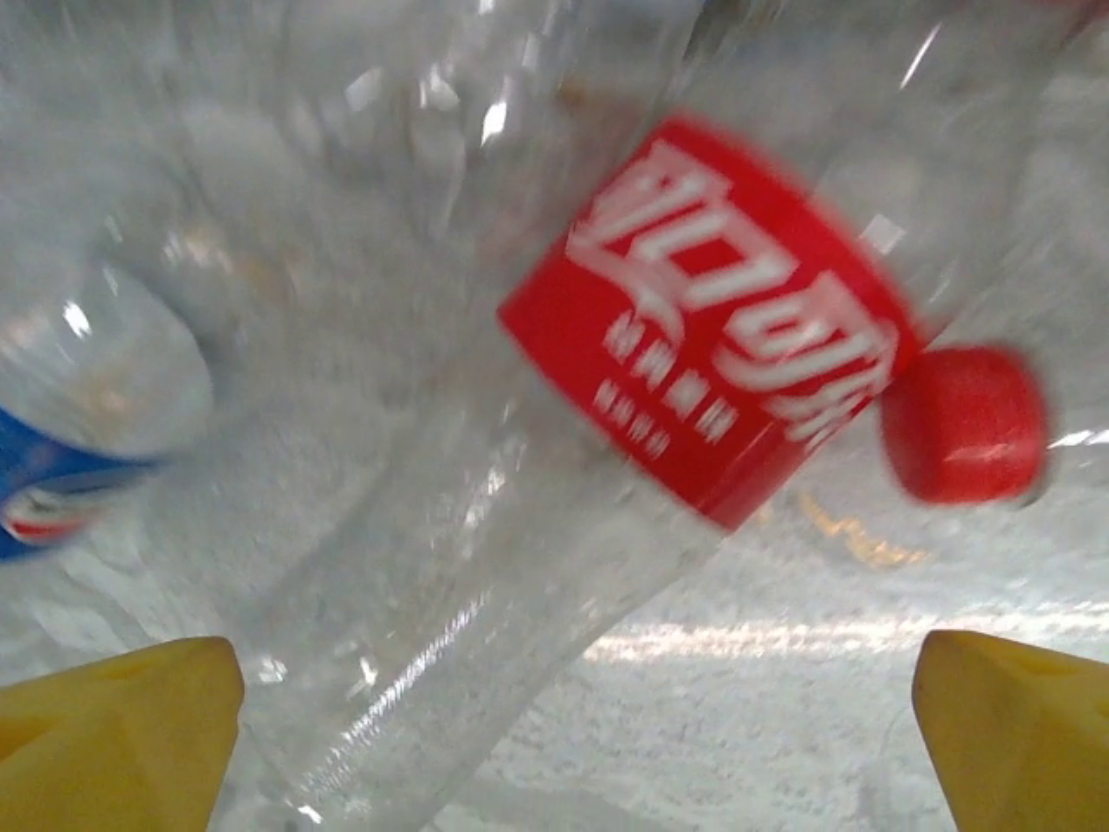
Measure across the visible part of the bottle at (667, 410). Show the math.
Physical size: about 5.4 cm
Endpoints: (533, 276), (759, 503)
Size in pixels = sqrt((759 - 533)^2 + (503 - 276)^2) = 320 px
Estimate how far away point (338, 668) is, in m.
0.180
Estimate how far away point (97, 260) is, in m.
0.168
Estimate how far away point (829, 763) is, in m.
0.170
